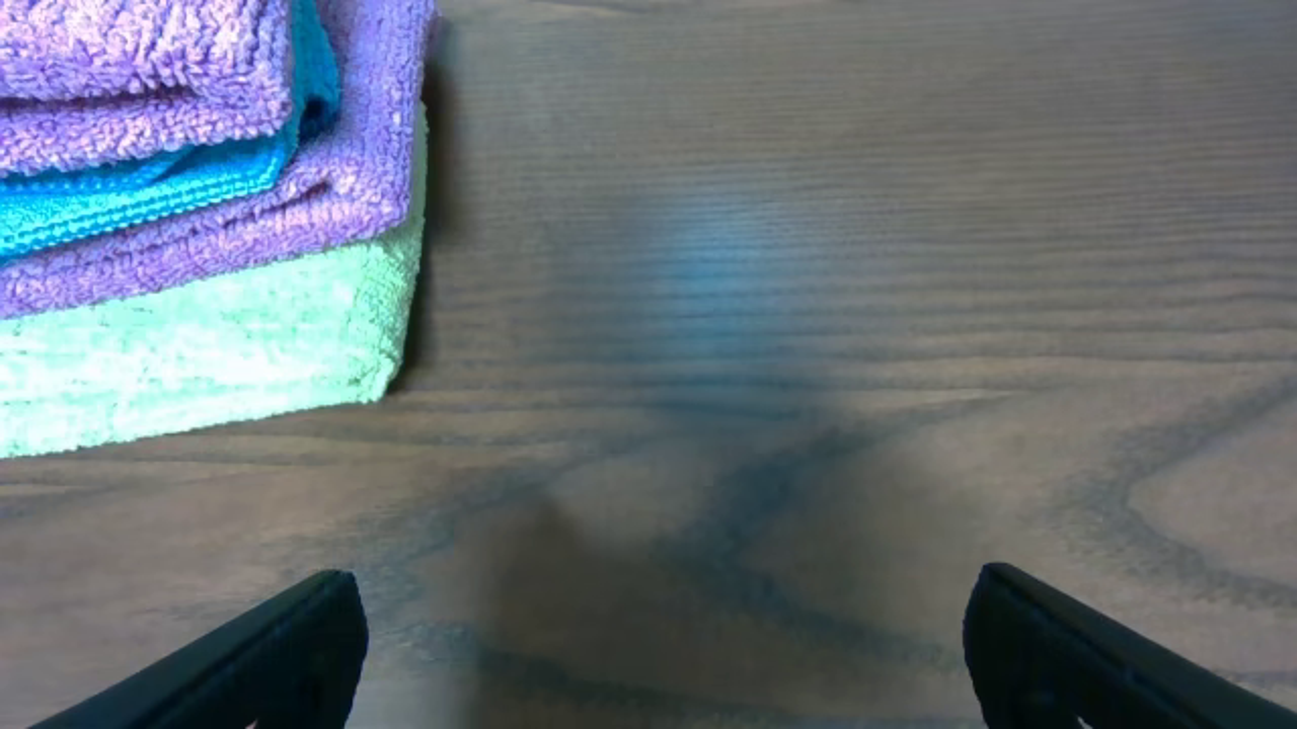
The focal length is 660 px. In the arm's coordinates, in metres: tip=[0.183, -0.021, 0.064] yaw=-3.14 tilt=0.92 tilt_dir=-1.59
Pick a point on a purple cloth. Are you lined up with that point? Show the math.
Purple cloth: at (335, 201)
Spot straight below the gripper: (639, 638)
Error right in the image ≈ -0.082 m
Error up in the image ≈ 0.101 m
Image right, in the arm's axes = (cos(yaw), sin(yaw)) = (cos(-3.14), sin(-3.14)) = (-1.000, -0.002)
Image up, in the arm's axes = (-sin(yaw), cos(yaw)) = (0.002, -1.000)
Move = error right × image right + error up × image up = -0.082 × (-1.000, -0.002) + 0.101 × (0.002, -1.000) = (0.082, -0.101) m
New position = tip + move = (0.183, -0.021) + (0.082, -0.101) = (0.265, -0.122) m
Distance to move = √(0.082² + (-0.101)²) = 0.130 m
Lined up (within 0.02 m)? 0.130 ≥ 0.02, so no
